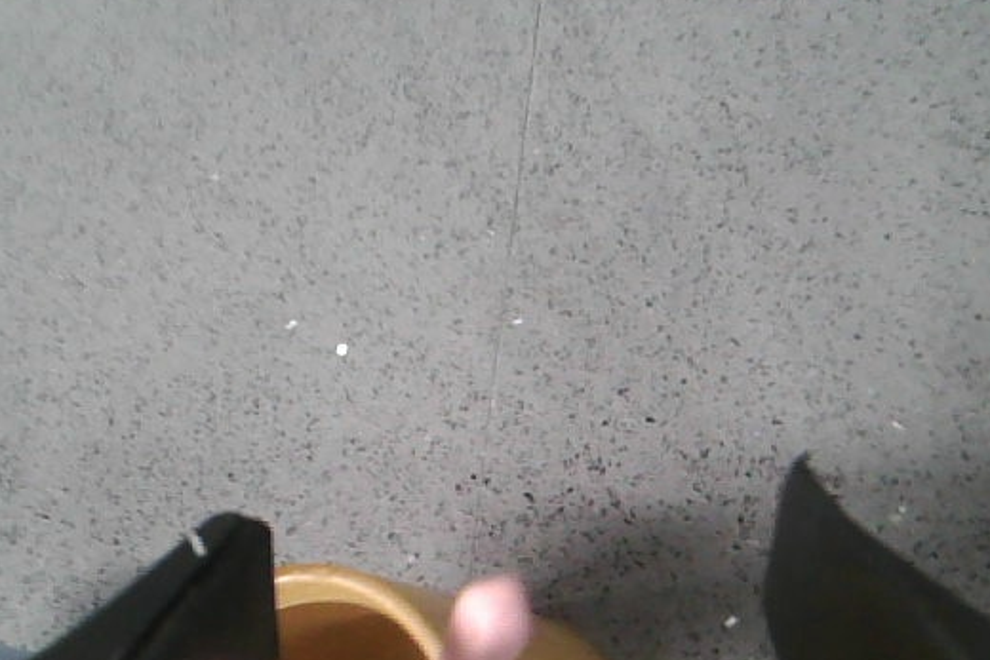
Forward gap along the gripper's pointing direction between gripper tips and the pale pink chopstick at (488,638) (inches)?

2

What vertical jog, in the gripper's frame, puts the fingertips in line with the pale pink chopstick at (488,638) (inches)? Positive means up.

-2

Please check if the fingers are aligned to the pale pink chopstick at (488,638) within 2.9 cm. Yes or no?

no

